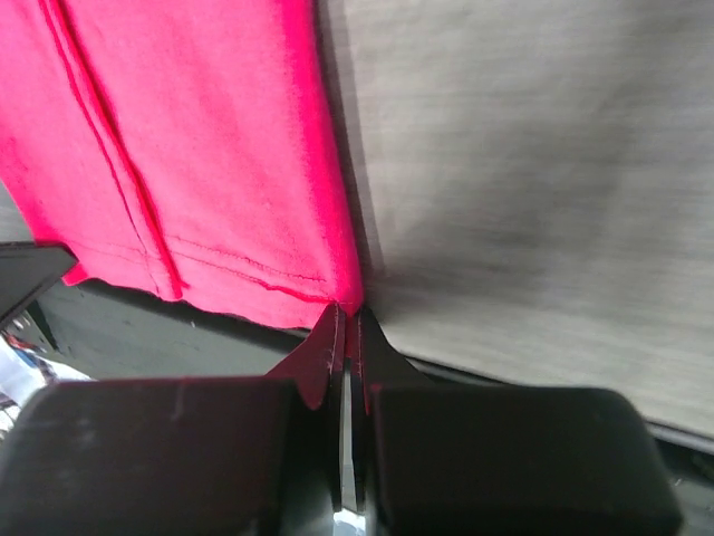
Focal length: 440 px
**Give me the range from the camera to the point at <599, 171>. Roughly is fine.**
Looking through the camera, the point at <599, 171> is about 9 centimetres away.

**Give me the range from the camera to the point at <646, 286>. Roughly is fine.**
Looking through the camera, the point at <646, 286> is about 9 centimetres away.

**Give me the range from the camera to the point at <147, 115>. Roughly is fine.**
Looking through the camera, the point at <147, 115> is about 14 centimetres away.

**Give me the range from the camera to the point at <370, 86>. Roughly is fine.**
Looking through the camera, the point at <370, 86> is about 10 centimetres away.

